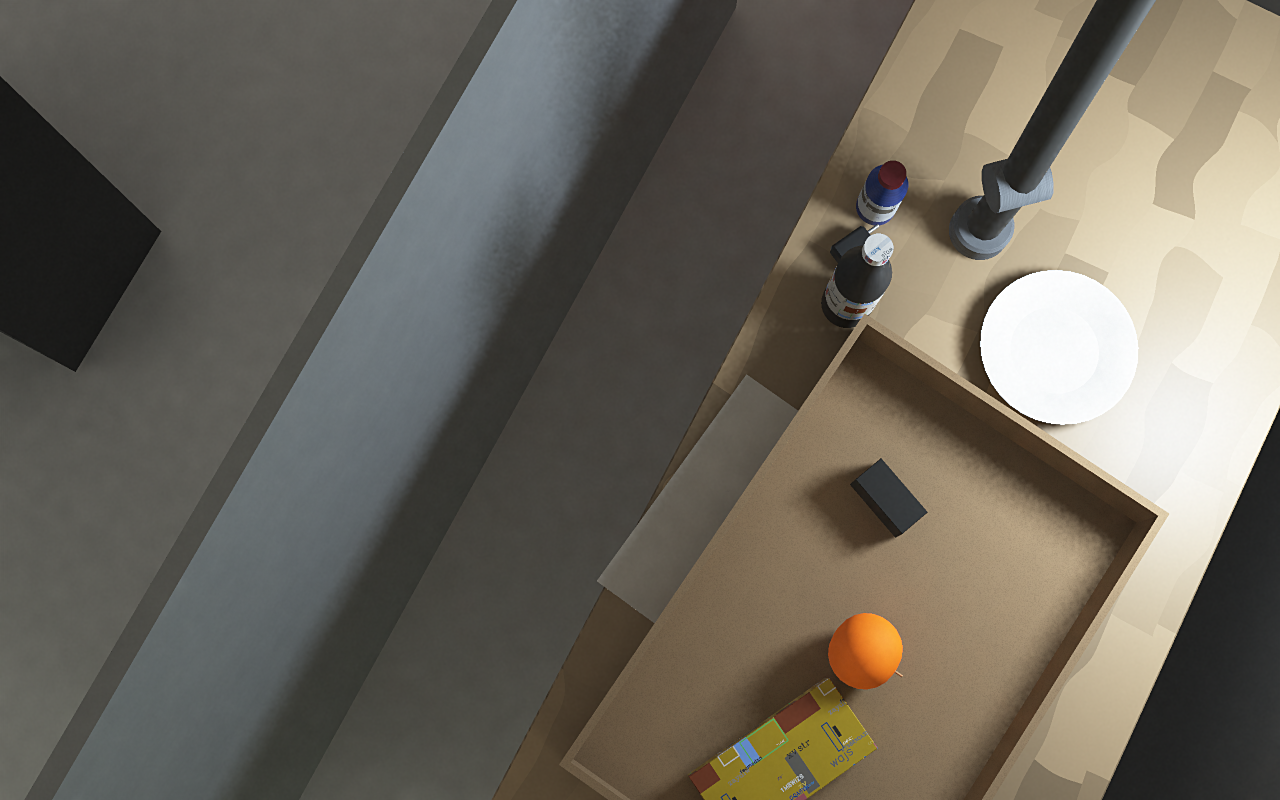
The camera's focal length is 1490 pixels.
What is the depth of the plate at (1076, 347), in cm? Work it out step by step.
Real size ≈ 18.1 cm
Edge pixels: (981, 347), (1137, 347)
Size in pixels = 1137 - 981 = 156 px
Depth = focal length * real size / size in pixels = 1490 * 18.1 / 156 = 172.9 cm
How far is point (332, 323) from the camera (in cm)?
129.9
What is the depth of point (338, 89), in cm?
255.7
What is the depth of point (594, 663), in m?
1.68
